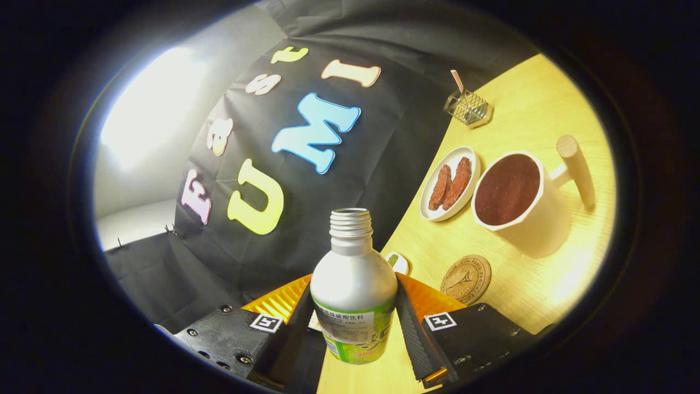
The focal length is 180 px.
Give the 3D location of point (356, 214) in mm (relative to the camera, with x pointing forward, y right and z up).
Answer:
(110, 1, -7)

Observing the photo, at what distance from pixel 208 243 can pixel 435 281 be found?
111.9 centimetres

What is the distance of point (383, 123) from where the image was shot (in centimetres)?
63.8

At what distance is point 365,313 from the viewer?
9.3 cm

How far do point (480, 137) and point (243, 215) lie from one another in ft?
3.111

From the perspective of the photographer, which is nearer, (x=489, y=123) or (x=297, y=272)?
(x=489, y=123)

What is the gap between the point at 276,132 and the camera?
68.4 cm

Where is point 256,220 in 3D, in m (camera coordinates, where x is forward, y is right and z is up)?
(0.706, -0.431, -0.085)

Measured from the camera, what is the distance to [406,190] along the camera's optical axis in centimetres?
64.1

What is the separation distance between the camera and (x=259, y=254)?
0.719 meters

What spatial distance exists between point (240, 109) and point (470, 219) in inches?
44.82

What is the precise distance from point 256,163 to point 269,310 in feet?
2.560

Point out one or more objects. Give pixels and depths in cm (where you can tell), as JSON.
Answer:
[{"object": "round cork coaster", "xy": [466, 278], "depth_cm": 18.7}, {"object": "white oval plate", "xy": [429, 206], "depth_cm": 39.7}, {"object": "white cup", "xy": [520, 202]}, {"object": "small wire holder", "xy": [468, 107]}, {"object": "wooden table", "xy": [547, 109]}, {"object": "silver bottle", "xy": [354, 273], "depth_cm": 10.2}]

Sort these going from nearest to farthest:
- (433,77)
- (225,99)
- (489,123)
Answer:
(489,123), (433,77), (225,99)

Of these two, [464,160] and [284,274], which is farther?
[284,274]

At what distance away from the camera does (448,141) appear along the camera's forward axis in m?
0.552

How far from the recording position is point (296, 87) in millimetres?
672

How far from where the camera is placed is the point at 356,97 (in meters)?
0.645
